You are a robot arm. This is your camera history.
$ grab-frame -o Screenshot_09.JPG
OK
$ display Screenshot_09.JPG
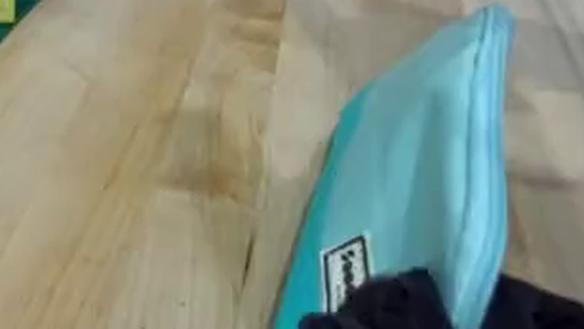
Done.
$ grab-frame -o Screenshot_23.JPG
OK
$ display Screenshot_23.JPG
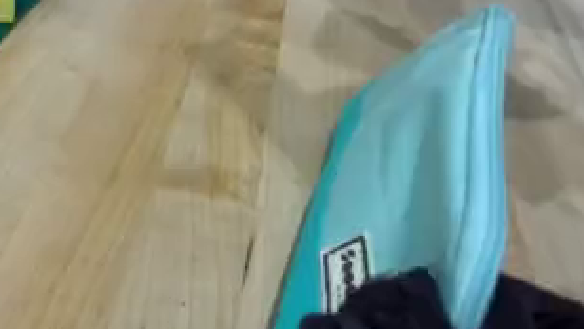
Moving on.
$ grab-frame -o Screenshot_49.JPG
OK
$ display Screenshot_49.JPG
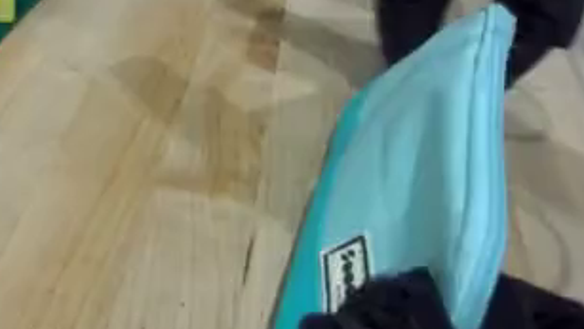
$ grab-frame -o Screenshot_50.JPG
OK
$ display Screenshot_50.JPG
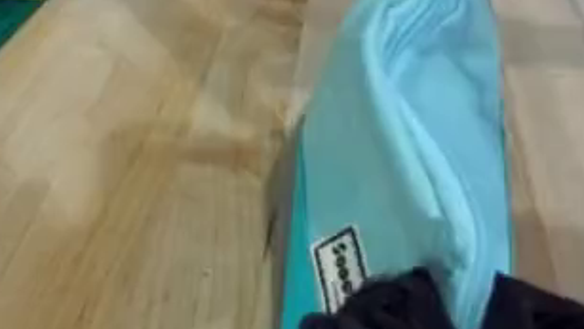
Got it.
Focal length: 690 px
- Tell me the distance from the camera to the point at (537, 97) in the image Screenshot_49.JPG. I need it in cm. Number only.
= 47.0
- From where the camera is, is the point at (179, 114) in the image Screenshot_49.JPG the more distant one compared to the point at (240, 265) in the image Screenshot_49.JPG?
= yes
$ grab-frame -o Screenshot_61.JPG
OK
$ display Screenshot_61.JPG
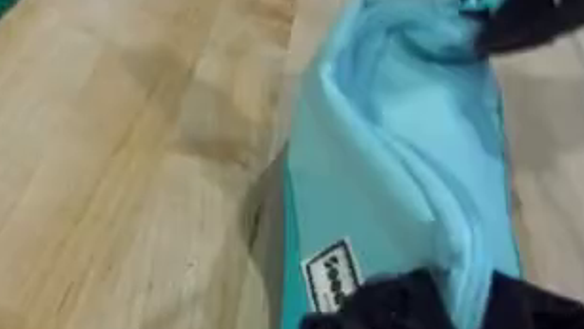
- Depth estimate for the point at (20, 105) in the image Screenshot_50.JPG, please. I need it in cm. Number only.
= 31.4
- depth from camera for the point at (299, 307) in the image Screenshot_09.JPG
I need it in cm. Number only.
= 24.2
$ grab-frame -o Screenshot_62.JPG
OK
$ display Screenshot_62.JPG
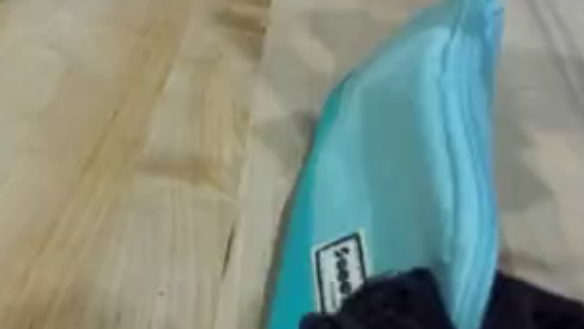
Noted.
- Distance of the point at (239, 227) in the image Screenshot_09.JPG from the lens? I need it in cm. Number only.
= 29.9
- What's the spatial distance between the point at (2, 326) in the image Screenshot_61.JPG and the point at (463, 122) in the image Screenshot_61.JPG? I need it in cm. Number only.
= 16.5
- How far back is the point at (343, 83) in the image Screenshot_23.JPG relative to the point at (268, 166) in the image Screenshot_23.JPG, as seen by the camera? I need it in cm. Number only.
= 8.0
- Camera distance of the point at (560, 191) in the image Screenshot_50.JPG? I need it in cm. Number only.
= 37.6
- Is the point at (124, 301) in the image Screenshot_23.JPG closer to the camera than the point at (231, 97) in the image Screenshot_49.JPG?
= yes
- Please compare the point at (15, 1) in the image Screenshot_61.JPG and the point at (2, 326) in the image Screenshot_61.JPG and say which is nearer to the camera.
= point at (2, 326) in the image Screenshot_61.JPG
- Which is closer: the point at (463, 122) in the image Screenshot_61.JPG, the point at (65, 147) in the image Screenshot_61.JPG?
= point at (463, 122) in the image Screenshot_61.JPG
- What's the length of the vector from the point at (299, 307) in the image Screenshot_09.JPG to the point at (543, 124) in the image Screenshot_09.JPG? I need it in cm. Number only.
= 26.7
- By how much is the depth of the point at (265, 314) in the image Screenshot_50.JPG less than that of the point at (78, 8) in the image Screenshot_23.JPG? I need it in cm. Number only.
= 14.8
